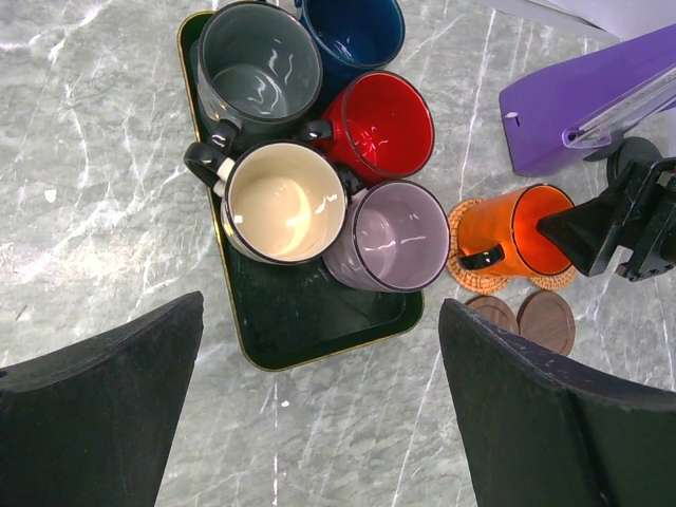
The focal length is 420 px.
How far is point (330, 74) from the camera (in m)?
0.33
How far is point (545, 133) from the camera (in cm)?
44.9
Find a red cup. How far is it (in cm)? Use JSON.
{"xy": [376, 129], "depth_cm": 38.3}
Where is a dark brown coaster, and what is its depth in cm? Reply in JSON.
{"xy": [545, 314], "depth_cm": 48.7}
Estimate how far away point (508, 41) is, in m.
0.51
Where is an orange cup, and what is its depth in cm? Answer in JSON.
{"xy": [501, 243], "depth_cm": 37.8}
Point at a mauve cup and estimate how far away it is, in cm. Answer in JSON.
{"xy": [391, 248], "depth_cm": 41.2}
